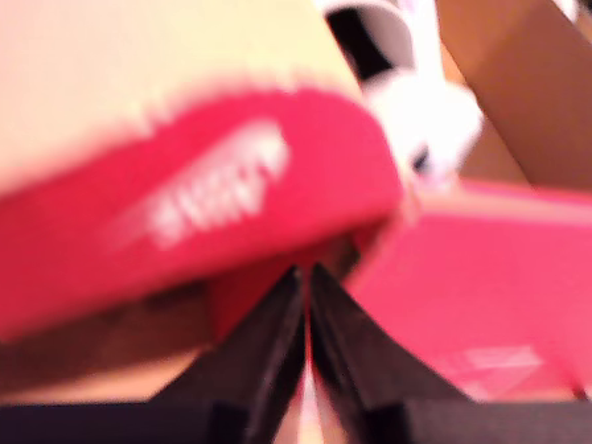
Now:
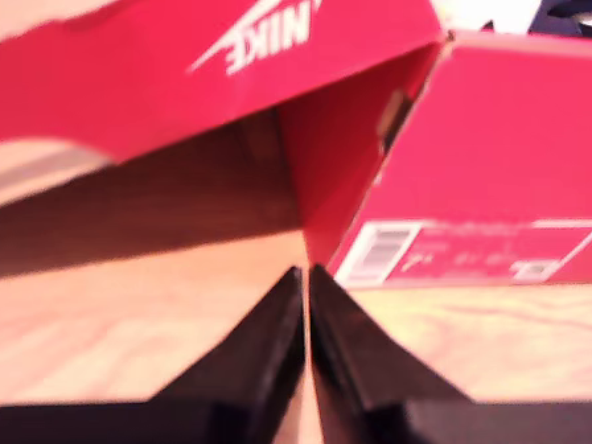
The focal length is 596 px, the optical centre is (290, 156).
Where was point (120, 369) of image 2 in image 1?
out of view
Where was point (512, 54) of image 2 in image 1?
[474, 216]
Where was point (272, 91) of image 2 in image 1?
[209, 259]
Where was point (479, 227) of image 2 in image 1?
hidden
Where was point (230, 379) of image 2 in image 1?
on the gripper
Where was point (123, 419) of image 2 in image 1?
on the gripper
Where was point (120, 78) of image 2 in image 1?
[17, 263]
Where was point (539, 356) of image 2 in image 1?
out of view
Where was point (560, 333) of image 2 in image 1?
out of view
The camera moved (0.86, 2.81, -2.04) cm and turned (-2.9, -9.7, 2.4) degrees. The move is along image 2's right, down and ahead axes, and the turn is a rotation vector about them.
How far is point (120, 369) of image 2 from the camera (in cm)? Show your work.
In image 1: out of view, so can't triangulate
Depth ≈ 18.3 cm
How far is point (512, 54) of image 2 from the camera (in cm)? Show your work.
In image 1: (474, 216)
Lens distortion: small
Corrected for the turn = (474, 216) rotated by (2.9, 9.7, -2.4) degrees = (593, 178)
Parallax in y = 178 - 54 = 124 px
Pixels from centre = 178 - 156 = 22 px
Depth = (focal length × move down - pixels from centre × move ahead) / parallax = (596 × 2.81 - 22 × (-2.04)) / 124 = (1674.76 - (-44.88)) / 124 = 1719.64 / 124 = 13.9 cm
